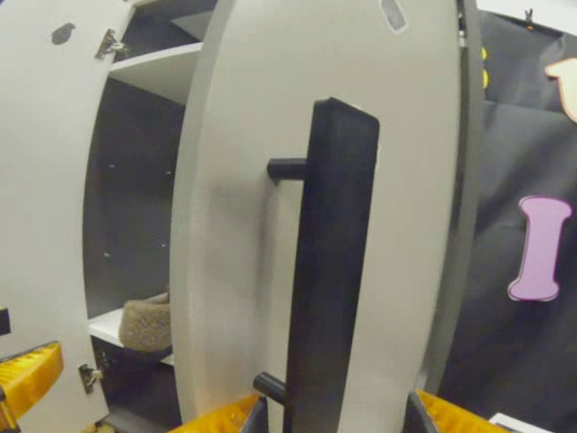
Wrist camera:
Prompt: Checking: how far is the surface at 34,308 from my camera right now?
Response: 36 centimetres.

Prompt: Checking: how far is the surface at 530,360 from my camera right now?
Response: 66 centimetres.

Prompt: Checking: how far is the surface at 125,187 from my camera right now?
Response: 56 centimetres.

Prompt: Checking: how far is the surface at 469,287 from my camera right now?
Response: 75 centimetres.

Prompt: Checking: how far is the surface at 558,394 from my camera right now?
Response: 61 centimetres.

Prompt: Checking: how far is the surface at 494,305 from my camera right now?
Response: 72 centimetres.

